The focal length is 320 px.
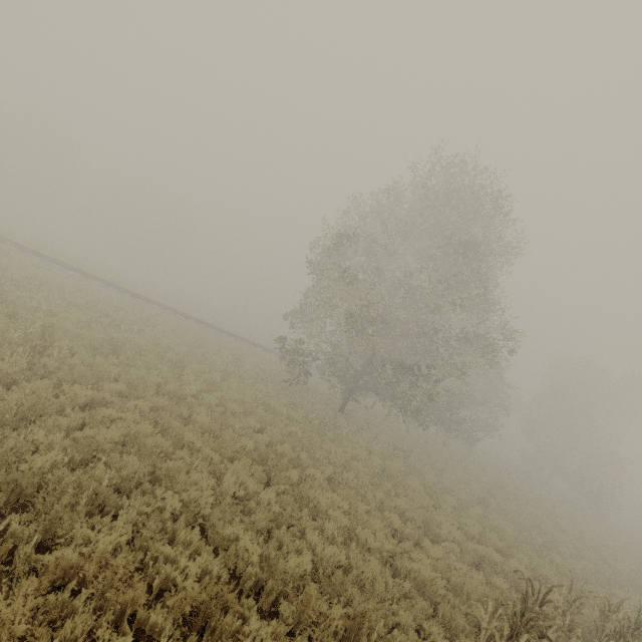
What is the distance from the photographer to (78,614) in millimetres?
3465

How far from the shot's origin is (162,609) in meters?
4.13

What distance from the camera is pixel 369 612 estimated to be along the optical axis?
530cm

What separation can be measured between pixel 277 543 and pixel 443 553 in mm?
5577

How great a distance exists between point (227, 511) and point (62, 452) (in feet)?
10.7

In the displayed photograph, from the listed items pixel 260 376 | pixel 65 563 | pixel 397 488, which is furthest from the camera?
pixel 260 376

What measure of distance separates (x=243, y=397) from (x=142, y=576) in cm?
997

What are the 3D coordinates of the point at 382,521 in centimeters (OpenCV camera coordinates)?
(183, 594, 952)

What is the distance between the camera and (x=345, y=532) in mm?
7844

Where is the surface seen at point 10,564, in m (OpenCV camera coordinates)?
(-3.91, 3.06, 4.04)

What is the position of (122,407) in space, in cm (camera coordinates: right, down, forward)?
(-543, 238, 880)

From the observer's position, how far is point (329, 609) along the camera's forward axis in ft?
18.1

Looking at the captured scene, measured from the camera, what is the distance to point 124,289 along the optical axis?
26828 mm

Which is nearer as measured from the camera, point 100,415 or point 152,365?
point 100,415

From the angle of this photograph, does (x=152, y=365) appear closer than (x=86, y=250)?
Yes

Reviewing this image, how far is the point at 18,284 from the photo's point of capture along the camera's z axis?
14.9m

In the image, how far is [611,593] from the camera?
42.6ft

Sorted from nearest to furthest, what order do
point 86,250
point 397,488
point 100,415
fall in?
point 100,415 → point 397,488 → point 86,250

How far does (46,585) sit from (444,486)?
57.2 feet
